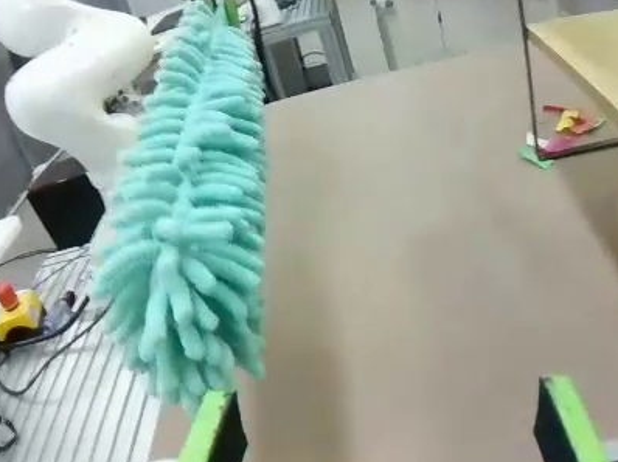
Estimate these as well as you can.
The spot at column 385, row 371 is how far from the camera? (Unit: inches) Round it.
17 in
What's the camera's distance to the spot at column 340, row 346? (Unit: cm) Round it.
46 cm
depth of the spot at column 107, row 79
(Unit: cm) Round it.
74 cm
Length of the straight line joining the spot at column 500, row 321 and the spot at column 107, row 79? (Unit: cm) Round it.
61 cm
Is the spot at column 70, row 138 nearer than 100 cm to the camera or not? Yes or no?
yes
